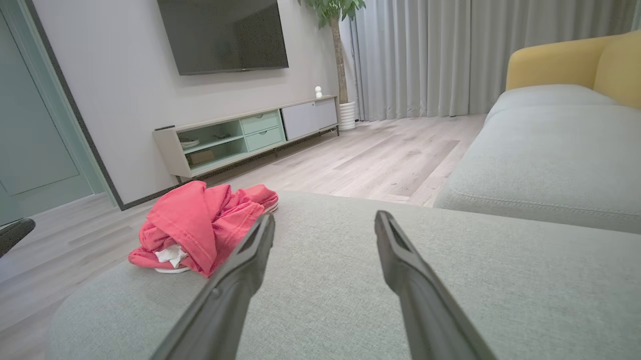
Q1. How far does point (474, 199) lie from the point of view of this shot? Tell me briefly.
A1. The camera depth at point (474, 199) is 50 cm.

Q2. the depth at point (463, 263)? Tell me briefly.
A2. From the lens, point (463, 263) is about 26 cm away.

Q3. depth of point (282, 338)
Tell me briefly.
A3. The distance between the lens and point (282, 338) is 22 cm.

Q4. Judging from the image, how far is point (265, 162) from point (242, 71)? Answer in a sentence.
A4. Measured point to point, point (265, 162) and point (242, 71) are 87 cm apart.

